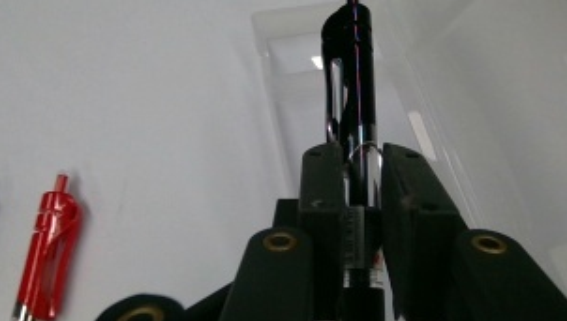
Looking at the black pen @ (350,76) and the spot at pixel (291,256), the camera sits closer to the spot at pixel (291,256).
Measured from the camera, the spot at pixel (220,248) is 17.9 cm away.
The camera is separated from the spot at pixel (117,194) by 19.0 cm.
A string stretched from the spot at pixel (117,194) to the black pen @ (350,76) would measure 13.1 cm.
